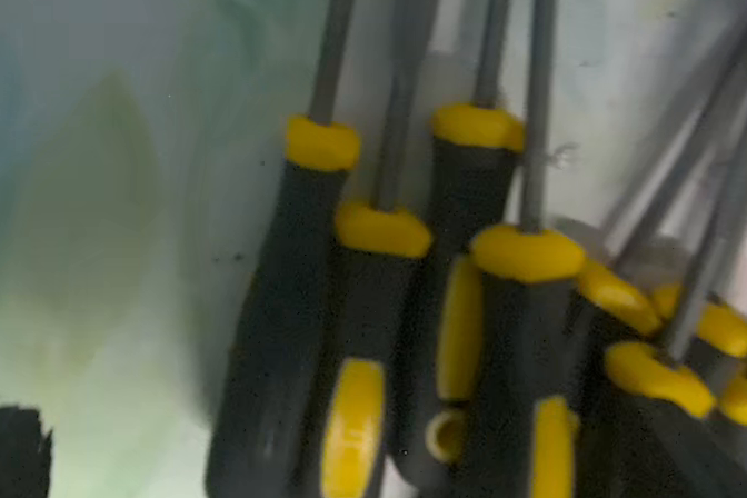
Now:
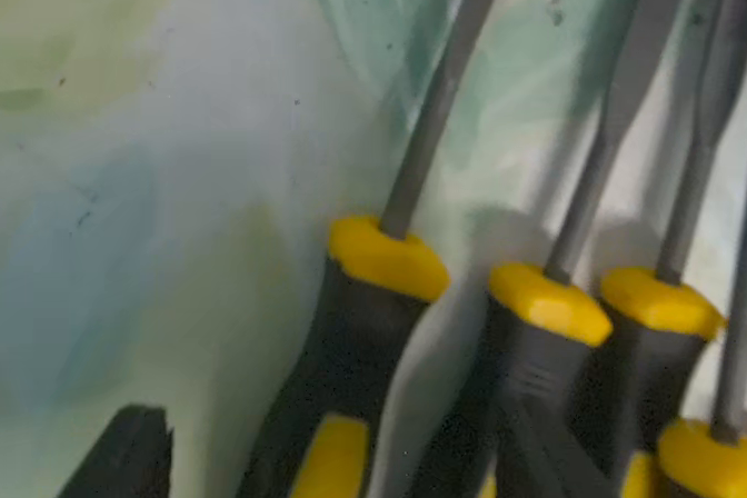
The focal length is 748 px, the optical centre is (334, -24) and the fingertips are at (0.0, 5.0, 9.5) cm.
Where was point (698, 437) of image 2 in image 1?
[505, 232]
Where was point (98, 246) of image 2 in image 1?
out of view
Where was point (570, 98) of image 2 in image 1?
out of view
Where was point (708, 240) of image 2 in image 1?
[512, 67]
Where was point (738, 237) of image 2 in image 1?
[528, 57]
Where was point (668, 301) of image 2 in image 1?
[475, 121]
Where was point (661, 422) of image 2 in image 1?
[479, 227]
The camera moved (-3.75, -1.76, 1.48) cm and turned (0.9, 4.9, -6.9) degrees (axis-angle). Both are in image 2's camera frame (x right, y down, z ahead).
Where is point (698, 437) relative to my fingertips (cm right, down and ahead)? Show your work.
Match in image 1: (505, 232)
Lens distortion: small
Without the rotation = (505, 232) rotated by (-0.9, -4.9, 6.9) degrees = (408, 256)
Disparity in x = 408 - 698 = -290 px
Pixels from centre = 408 - 334 = 74 px
Depth = (focal length × move right - pixels from centre × move ahead) / disparity = (748 × (-3.75) - 74 × 1.48) / (-290) = (-2805 - 109.52) / (-290) = -2914.52 / (-290) = 10.1 cm
Right of the camera ≈ 4.9 cm
Down from the camera ≈ 5.9 cm
From the fingertips = (right, down, depth) - fingertips = (4.9, 5.9, 10.1) - (0.0, 5.0, 9.5) = (4.9, 0.9, 0.6) cm
Between the fingers? maybe
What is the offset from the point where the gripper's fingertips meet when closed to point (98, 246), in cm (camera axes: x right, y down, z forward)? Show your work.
Match in image 1: out of view, so can't triangulate
Depth by eye ≈ 9.9 cm
Right of the camera ≈ -3.1 cm
Down from the camera ≈ 3.3 cm
From the fingertips = (right, down, depth) - fingertips = (-3.1, 3.3, 9.9) - (0.0, 5.0, 9.5) = (-3.1, -1.7, 0.4) cm
Between the fingers? maybe
